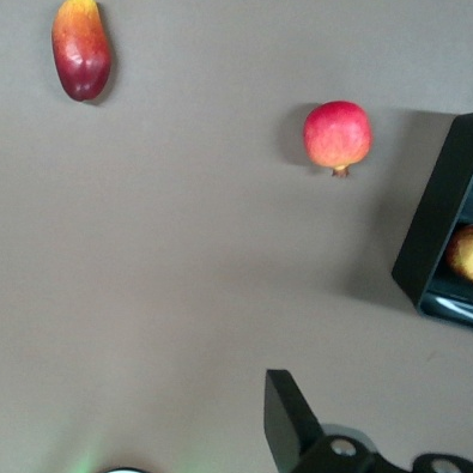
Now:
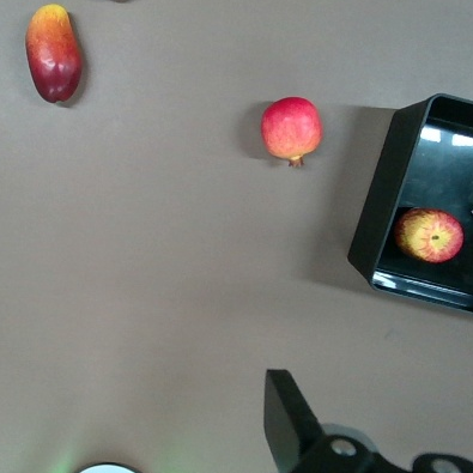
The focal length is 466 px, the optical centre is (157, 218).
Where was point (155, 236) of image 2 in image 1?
[183, 243]
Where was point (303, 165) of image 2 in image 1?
[348, 175]
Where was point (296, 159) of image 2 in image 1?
[341, 169]
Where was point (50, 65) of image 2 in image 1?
[77, 61]
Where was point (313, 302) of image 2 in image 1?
[350, 319]
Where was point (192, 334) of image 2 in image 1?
[219, 346]
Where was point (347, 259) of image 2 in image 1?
[391, 276]
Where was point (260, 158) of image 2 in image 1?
[300, 165]
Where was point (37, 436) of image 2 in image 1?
[58, 438]
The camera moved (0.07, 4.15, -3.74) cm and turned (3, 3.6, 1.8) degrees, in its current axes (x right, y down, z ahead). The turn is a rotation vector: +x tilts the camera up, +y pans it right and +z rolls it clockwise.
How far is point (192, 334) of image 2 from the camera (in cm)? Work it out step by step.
Same point in image 1: (219, 346)
Lens distortion: small
Corrected for the turn = (219, 346) rotated by (-3, -3.6, -1.8) degrees = (195, 370)
Disparity in y = 370 - 334 = 36 px
Pixels from centre = 370 - 218 = 152 px
Depth = (focal length * move down - pixels from centre * move ahead) / disparity = (466 * 4.15 - 152 * (-3.74)) / 36 = (1933.9 - (-568.48)) / 36 = 2502.38 / 36 = 69.5 cm
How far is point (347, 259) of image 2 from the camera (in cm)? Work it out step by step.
Same point in image 1: (391, 276)
Lens distortion: small
Corrected for the turn = (391, 276) rotated by (-3, -3.6, -1.8) degrees = (359, 292)
Disparity in y = 292 - 259 = 33 px
Pixels from centre = 292 - 218 = 74 px
Depth = (focal length * move down - pixels from centre * move ahead) / disparity = (466 * 4.15 - 74 * (-3.74)) / 33 = (1933.9 - (-276.76)) / 33 = 2210.66 / 33 = 67.0 cm
